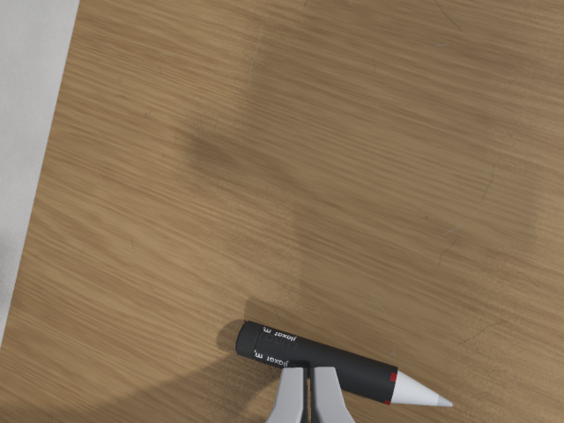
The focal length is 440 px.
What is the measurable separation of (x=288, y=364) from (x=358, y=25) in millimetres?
132

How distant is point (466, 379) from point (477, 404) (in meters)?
0.010

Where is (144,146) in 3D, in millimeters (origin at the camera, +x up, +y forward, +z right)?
(28, 194, -60)

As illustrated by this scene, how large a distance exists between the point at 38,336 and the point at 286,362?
0.133 metres

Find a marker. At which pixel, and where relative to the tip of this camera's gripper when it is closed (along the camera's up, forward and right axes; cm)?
(345, 362), offset (0.2, 1.1, 1.5)

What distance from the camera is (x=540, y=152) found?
0.488 feet

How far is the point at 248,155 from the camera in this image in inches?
7.11

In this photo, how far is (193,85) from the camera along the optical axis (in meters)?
0.185

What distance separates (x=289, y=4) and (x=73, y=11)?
0.101 meters

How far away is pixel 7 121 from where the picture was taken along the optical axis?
21.7 cm

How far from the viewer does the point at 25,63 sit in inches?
8.29

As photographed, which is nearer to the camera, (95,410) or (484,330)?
(484,330)

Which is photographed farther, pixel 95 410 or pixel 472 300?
pixel 95 410

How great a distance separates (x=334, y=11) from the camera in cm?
16.5

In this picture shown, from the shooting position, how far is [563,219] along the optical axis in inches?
5.86

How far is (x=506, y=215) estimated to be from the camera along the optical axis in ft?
0.506

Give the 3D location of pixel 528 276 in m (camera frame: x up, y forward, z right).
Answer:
(-0.023, 0.154, 0.089)
